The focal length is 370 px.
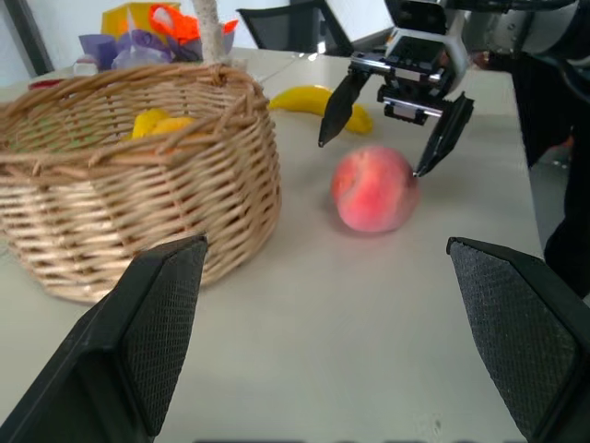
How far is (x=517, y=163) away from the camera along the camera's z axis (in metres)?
0.38

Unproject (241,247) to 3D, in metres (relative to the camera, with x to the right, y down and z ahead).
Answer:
(-0.037, 0.016, 0.250)

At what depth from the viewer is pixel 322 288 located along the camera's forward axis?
247 millimetres

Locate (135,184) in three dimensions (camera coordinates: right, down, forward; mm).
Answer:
(-84, -21, 188)

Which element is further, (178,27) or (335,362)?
(178,27)

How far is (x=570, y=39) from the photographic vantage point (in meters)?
0.33

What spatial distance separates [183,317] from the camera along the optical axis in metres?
0.08

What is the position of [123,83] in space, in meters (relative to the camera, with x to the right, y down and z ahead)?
(-0.153, -0.125, 0.320)

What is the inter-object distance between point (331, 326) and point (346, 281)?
0.04m

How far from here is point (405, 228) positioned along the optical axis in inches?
11.64

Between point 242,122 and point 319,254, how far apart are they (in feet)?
0.37

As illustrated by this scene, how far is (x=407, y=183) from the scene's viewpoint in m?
0.27

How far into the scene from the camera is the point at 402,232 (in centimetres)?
29.3

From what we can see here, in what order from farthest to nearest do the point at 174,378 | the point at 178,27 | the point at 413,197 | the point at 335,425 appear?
1. the point at 178,27
2. the point at 413,197
3. the point at 335,425
4. the point at 174,378

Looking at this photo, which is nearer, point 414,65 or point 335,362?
point 335,362

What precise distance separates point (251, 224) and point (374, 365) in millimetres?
117

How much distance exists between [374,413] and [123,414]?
5.85 inches

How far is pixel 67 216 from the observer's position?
0.618 feet

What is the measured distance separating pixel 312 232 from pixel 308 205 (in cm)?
3.7

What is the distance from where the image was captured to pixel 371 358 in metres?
0.20

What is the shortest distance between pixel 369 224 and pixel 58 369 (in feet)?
0.78

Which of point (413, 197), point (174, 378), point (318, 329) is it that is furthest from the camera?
point (413, 197)

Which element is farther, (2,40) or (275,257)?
(2,40)
